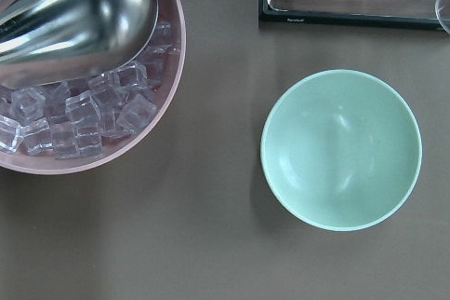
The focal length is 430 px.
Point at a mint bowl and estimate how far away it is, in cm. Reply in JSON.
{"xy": [341, 151], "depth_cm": 39.9}
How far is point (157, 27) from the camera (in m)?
0.340
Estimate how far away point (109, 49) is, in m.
0.313
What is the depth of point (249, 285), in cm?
40.4
